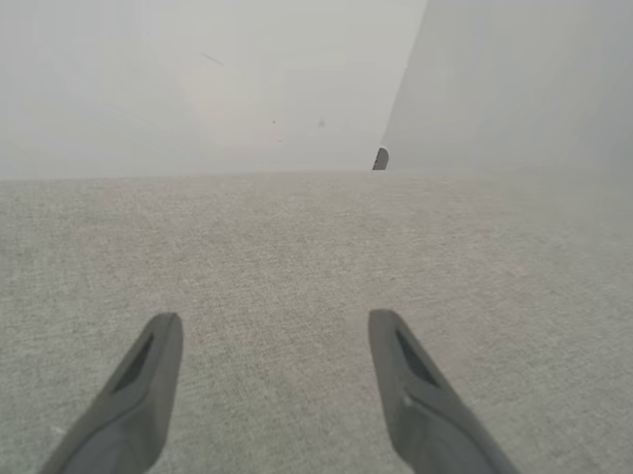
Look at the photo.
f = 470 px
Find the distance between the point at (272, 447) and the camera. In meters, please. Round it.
Estimated at 0.14 m.
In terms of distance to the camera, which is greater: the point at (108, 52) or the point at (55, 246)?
The point at (108, 52), by depth.
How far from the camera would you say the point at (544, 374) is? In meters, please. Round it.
The camera is 0.19 m from the point at (544, 374).
